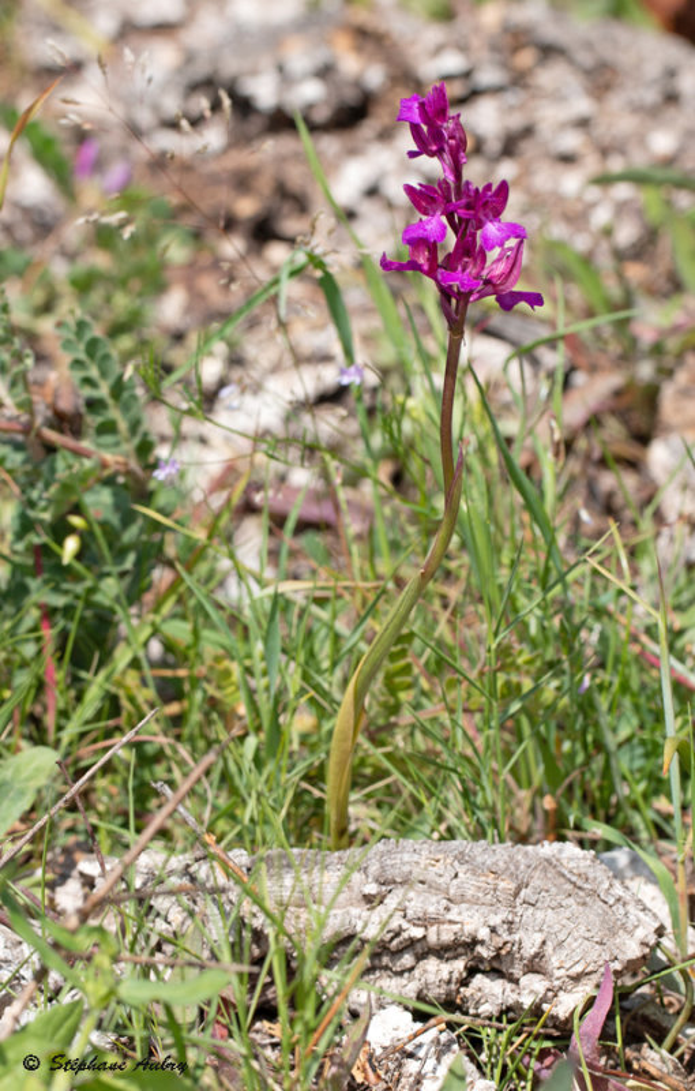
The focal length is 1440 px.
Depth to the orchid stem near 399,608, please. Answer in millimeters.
The camera is 389mm from the orchid stem near 399,608.
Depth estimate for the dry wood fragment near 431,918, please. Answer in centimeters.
Roughly 41.1cm.
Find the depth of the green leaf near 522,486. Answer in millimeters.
The camera is 443mm from the green leaf near 522,486.
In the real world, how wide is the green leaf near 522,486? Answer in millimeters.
About 5mm.
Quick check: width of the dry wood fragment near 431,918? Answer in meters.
It measures about 0.045m.
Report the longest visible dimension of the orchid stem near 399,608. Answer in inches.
Best guess, 6.1in.
